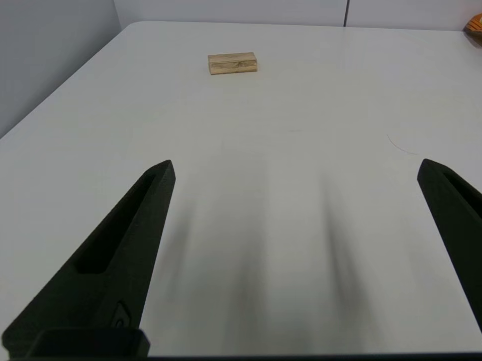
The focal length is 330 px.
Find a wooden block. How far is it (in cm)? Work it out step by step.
Pixel: (231, 64)
Edges: (208, 65), (256, 61)
Span in the image = √((256 - 208)² + (65 - 61)²) = 48 px
Real span ≈ 6.2 cm
Distance from the camera = focal length · real span / span in the image = 330 · 6.2 / 48 = 42.6 cm
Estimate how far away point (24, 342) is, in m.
0.059
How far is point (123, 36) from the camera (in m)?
0.522
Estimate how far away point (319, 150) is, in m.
0.297
